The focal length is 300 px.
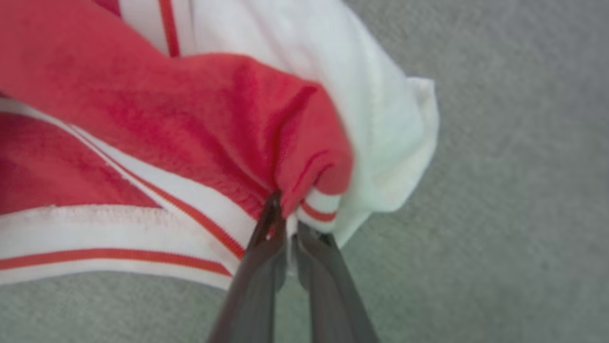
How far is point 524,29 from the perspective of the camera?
0.383ft

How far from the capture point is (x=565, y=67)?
0.123 metres

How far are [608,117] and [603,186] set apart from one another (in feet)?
0.096

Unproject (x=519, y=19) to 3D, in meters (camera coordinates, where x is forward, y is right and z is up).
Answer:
(0.116, 0.081, 0.057)

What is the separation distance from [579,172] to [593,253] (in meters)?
0.033

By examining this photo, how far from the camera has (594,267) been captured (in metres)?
0.120

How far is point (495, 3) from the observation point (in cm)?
11.3

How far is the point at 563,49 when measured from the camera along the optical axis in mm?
122

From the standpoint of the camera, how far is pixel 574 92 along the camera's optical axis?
124mm

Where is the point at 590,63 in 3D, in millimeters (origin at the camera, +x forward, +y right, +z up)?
(127, 118, 45)

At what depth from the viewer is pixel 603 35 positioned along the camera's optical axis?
0.421 feet

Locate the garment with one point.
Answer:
(171, 118)

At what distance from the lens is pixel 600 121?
12.8 cm
